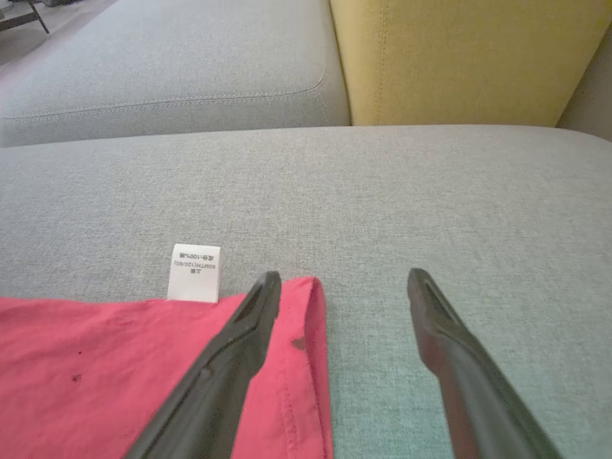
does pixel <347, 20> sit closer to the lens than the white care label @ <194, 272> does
nope

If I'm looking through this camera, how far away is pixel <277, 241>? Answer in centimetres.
Its depth is about 21.5 centimetres.

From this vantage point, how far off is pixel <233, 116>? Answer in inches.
Around 19.2 inches.

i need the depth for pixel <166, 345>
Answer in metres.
Somewhere near 0.159 metres.

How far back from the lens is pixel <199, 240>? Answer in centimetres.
That's 22.1 centimetres.

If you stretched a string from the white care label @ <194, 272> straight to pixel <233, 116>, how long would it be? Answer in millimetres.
About 352 millimetres.

